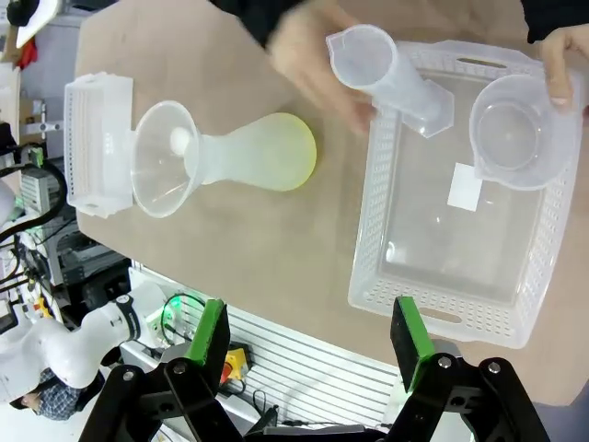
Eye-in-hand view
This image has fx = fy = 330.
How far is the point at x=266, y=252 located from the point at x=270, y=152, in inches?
Approximately 7.6 in.

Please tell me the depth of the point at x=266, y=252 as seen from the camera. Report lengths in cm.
Somewhere near 51.1 cm.

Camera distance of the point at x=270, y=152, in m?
I'd estimate 0.365 m.

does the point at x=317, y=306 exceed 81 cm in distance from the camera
No.

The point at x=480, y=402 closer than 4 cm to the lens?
No.

